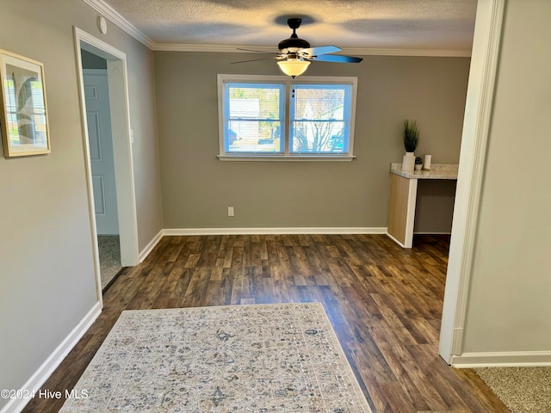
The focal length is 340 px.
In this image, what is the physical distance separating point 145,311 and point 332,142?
10.4 feet

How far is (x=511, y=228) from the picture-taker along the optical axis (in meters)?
2.02

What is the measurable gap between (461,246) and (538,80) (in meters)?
0.99

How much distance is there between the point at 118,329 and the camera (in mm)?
2496

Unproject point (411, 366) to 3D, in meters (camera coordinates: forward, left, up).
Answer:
(2.13, -0.84, -0.99)

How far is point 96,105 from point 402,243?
431cm

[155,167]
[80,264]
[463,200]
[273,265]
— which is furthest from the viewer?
[155,167]

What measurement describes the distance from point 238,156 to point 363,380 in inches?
128

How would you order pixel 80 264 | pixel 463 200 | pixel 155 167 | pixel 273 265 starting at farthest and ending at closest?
pixel 155 167, pixel 273 265, pixel 80 264, pixel 463 200

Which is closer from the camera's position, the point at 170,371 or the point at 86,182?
the point at 170,371

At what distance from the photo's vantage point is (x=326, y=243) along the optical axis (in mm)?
4480

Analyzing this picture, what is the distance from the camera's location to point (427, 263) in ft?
12.6

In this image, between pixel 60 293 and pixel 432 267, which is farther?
pixel 432 267

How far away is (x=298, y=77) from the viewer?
14.6 ft

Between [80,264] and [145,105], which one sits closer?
[80,264]

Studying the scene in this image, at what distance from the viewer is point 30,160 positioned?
1.89 meters

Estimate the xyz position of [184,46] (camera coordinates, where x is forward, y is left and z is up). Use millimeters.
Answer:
(4262, 1125, 1977)

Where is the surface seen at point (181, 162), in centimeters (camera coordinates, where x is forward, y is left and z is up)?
(460, 126, 59)

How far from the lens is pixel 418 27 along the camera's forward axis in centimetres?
339

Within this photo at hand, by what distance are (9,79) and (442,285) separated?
11.8 feet

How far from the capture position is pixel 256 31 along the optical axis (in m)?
3.56

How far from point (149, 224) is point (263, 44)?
2.59 metres

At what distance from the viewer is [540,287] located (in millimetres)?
2098
